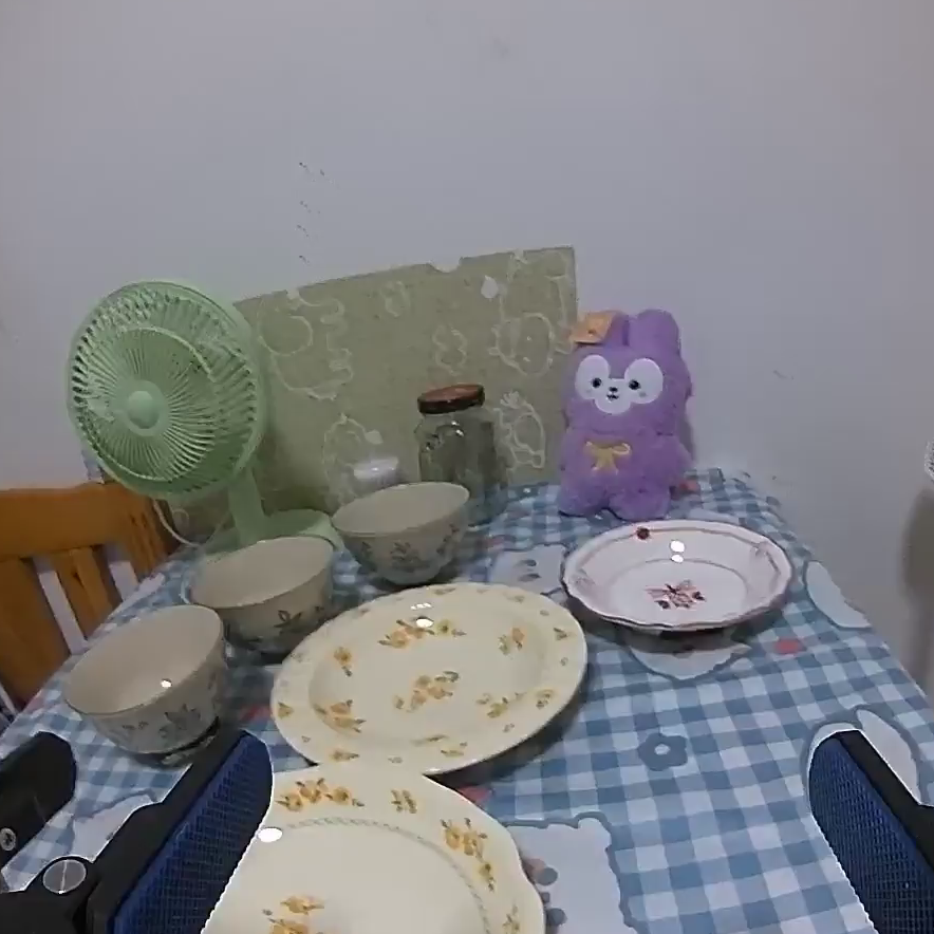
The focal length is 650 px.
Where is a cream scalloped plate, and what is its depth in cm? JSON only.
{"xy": [429, 680], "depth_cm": 43.9}
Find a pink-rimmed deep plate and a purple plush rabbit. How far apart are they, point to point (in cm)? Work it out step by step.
Pink-rimmed deep plate: pixel (658, 575), depth: about 53.4 cm
Purple plush rabbit: pixel (629, 385), depth: about 63.3 cm
Offset across the image: about 18.6 cm
Depth offset = 63.3 - 53.4 = 9.9 cm
Straight-line distance = sqrt(offset across the image^2 + depth offset^2) = sqrt(18.6^2 + 9.9^2) = 21.1 cm
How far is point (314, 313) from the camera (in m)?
0.680
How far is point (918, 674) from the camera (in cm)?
91.7
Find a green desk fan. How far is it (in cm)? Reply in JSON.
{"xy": [165, 366], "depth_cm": 47.9}
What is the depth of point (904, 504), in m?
0.790
